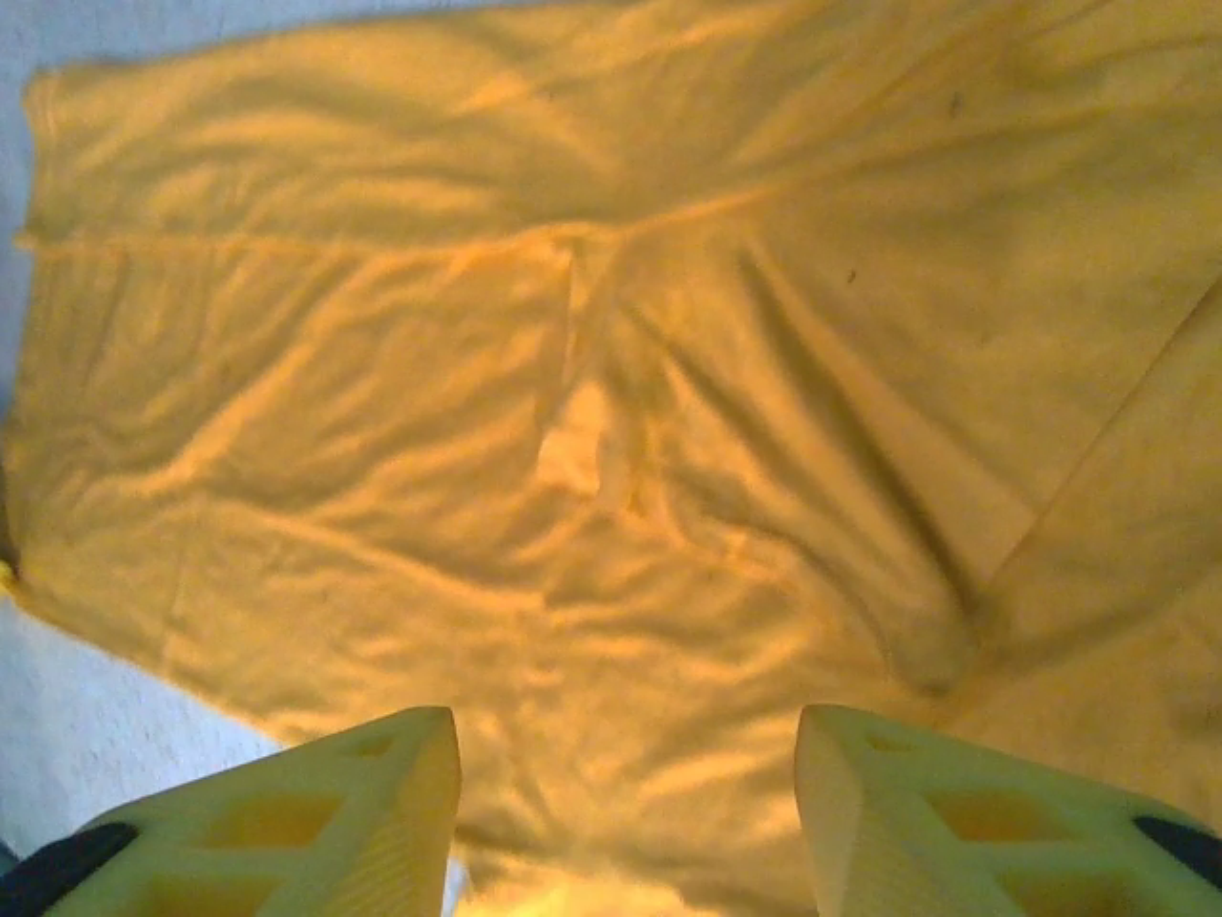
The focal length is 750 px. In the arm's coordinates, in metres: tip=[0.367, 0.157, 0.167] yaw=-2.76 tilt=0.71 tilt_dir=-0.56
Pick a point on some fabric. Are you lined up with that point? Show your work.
Fabric: at (625, 383)
Going straight down, the gripper lands at: (849, 620)
Gap right in the image ~ -0.073 m
Gap up in the image ~ 0.081 m
Image right, in the arm's axes = (cos(yaw), sin(yaw)) = (cos(-2.76), sin(-2.76)) = (-0.928, -0.372)
Image up, in the arm's axes = (-sin(yaw), cos(yaw)) = (0.372, -0.928)
Move = gap right * image right + gap up * image up = -0.073 * (-0.928, -0.372) + 0.081 * (0.372, -0.928) = (0.098, -0.048) m
New position = tip + move = (0.367, 0.157) + (0.098, -0.048) = (0.465, 0.109) m
Length of the move = sqrt(0.098**2 + (-0.048)**2) = 0.109 m
Lined up (within 0.02 m)? 0.109 >= 0.02, so no
